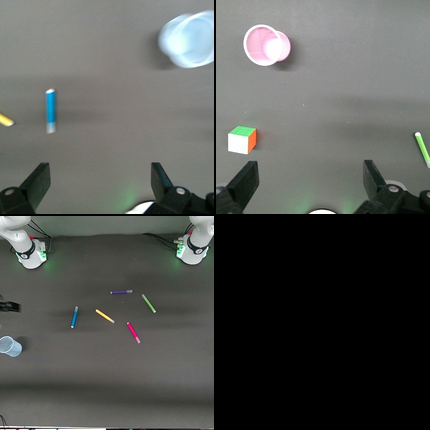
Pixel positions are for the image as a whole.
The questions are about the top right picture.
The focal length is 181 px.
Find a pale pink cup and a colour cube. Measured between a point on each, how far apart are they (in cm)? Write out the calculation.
Pale pink cup: pixel (267, 44), depth: about 48.8 cm
Colour cube: pixel (242, 139), depth: about 53.0 cm
Gap across the image: about 28.0 cm
Depth gap = 53.0 - 48.8 = 4.2 cm
Straight-line distance = sqrt(gap across the image^2 + depth gap^2) = sqrt(28.0^2 + 4.2^2) = 28.3 cm
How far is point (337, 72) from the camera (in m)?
0.512
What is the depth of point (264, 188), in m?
0.648
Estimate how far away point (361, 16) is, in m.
0.466
